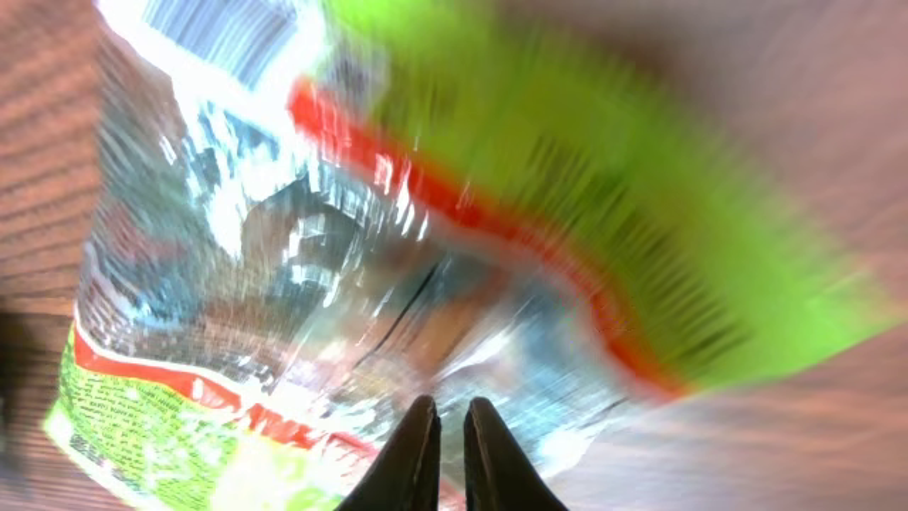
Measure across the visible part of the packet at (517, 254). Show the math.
Actual span ≈ 18.7 cm
Opposite edges: (85, 254), (825, 254)
Span in pixels = 825 − 85 = 740 px
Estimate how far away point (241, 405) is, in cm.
13.8
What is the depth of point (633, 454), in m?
0.12
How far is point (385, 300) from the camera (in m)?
0.11
